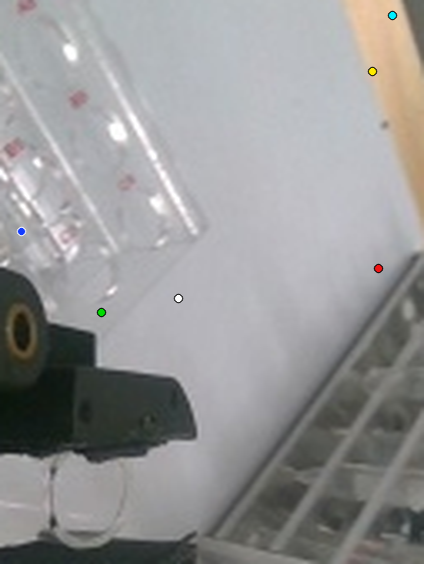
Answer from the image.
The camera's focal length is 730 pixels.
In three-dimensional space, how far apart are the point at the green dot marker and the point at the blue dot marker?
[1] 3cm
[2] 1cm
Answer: [1] 3cm
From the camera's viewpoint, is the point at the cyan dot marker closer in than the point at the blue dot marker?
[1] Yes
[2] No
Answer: [2] No
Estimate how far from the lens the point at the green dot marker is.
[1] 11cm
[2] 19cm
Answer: [2] 19cm
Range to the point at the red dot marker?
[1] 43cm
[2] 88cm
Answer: [1] 43cm
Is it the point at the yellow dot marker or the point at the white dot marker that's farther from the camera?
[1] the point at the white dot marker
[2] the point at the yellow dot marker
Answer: [2] the point at the yellow dot marker
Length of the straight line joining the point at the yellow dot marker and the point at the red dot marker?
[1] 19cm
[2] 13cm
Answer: [2] 13cm
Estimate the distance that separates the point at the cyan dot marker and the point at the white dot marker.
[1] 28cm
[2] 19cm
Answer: [1] 28cm
